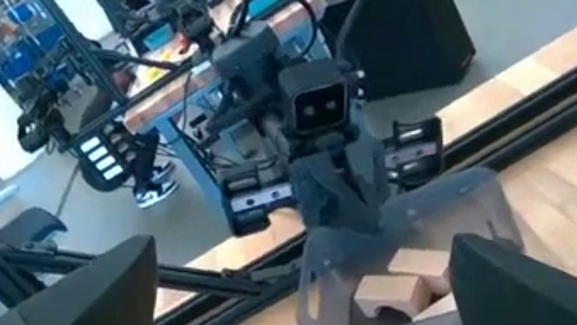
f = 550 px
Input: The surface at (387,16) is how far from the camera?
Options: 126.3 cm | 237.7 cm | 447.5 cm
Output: 237.7 cm
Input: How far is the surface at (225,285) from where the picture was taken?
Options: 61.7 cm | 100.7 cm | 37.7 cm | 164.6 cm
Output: 61.7 cm
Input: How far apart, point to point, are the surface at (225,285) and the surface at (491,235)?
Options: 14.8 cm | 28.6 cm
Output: 28.6 cm
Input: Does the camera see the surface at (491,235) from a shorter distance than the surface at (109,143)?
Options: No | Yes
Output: Yes
